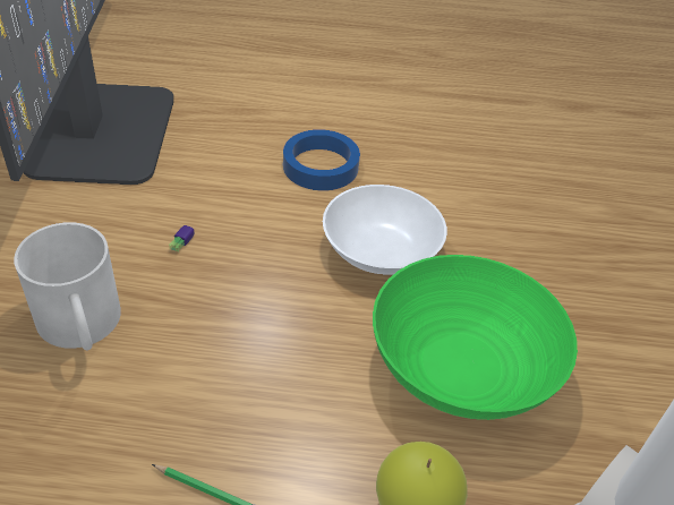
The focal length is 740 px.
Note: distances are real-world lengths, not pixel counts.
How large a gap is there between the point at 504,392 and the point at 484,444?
0.063 meters

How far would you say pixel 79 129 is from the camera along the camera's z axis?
0.976m

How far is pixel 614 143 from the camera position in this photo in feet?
3.532

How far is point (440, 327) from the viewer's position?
797 millimetres

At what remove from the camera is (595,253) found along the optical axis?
908 mm

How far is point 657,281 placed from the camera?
88.0 cm

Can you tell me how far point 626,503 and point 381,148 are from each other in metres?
0.623

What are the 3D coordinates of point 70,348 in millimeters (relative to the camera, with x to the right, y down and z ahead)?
(-274, 99, 747)

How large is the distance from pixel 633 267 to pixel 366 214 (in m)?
0.322

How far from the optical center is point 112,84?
1.101m

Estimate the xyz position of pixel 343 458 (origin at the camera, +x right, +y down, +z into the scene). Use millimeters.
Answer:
(6, 190, 682)

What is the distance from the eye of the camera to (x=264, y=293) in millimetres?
821

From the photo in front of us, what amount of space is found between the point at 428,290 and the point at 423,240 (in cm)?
9.9

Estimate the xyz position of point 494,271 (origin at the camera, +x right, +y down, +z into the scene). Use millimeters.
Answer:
(167, 20, 795)

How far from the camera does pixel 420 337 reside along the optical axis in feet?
2.574

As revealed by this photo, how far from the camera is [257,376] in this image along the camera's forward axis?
74.0 cm
